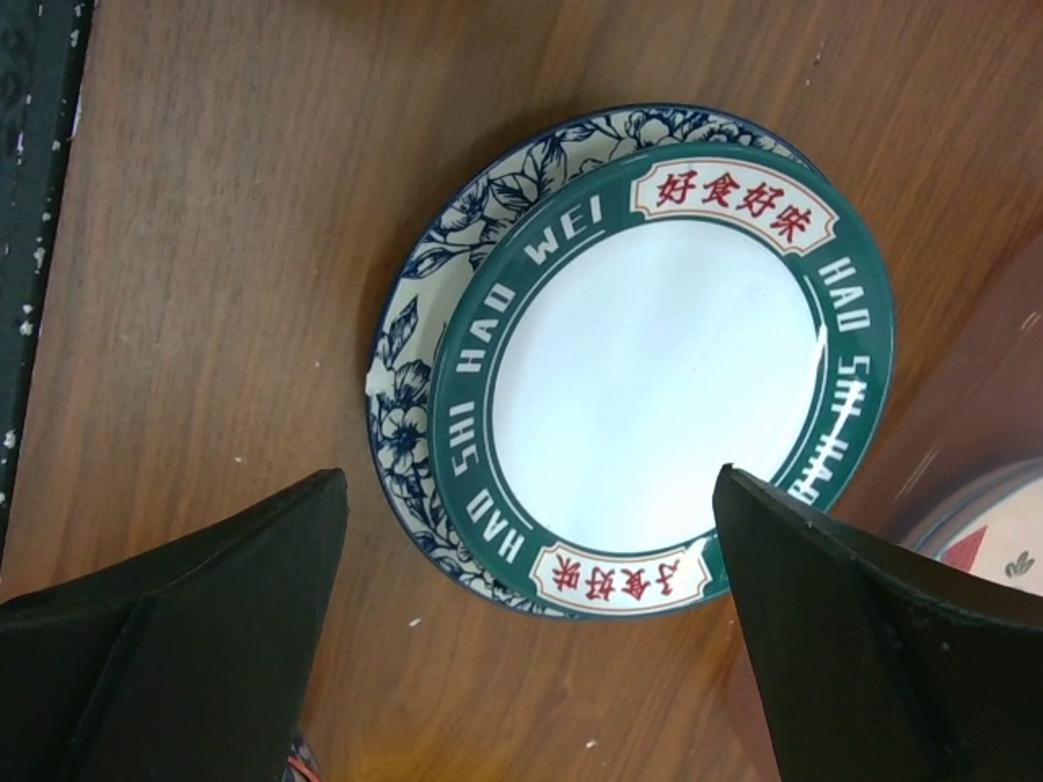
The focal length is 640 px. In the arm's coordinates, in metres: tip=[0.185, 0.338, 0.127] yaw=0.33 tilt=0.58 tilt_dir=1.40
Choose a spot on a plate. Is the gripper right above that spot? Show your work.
Plate: at (682, 318)
Where the gripper would land: (458, 369)
Offset right in the picture ≈ 0.094 m
Offset up in the picture ≈ 0.008 m
Picture right, in the arm's axes = (cos(yaw), sin(yaw)) = (cos(0.33), sin(0.33)) = (0.946, 0.324)
Picture up, in the arm's axes = (-sin(yaw), cos(yaw)) = (-0.324, 0.946)
Move = offset right × picture right + offset up × picture up = 0.094 × (0.946, 0.324) + 0.008 × (-0.324, 0.946) = (0.086, 0.038) m
New position = tip + move = (0.185, 0.338) + (0.086, 0.038) = (0.271, 0.376) m
Distance to move = √(0.086² + 0.038²) = 0.094 m
Lined up (within 0.02 m)? 0.094 ≥ 0.02, so no
